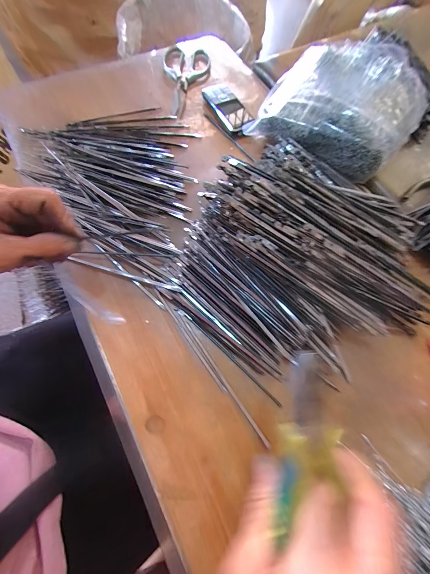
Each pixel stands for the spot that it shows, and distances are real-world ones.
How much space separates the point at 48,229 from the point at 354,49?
56.2 centimetres

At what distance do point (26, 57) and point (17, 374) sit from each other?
3.337ft

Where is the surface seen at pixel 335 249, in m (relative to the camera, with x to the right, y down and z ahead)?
(0.130, -0.041, 0.229)

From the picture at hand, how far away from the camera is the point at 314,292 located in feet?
0.79

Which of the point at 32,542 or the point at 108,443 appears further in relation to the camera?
the point at 108,443

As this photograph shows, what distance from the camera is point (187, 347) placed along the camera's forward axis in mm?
260

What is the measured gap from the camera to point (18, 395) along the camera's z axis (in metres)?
0.27

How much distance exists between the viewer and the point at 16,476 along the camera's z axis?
0.23 metres

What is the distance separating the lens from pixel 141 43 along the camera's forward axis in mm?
630

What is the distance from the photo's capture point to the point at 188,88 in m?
0.43

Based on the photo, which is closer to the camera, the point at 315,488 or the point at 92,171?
the point at 315,488

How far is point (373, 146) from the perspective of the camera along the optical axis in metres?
0.30

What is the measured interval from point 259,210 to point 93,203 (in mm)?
250

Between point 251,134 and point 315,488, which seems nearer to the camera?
point 315,488

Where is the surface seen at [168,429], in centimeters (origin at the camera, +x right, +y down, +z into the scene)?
(-5.1, 15.5, 23.1)

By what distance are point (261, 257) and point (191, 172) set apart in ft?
0.69

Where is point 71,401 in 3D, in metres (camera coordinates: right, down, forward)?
(-0.200, 0.160, 0.297)

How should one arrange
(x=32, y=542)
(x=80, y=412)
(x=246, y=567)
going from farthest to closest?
(x=80, y=412), (x=32, y=542), (x=246, y=567)

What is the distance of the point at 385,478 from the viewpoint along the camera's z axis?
18.0cm

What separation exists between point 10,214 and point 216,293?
21.0 cm

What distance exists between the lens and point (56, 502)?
0.25 metres

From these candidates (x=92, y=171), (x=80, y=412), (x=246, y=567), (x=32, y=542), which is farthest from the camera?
(x=92, y=171)

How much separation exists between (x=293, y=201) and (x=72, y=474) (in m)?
0.43
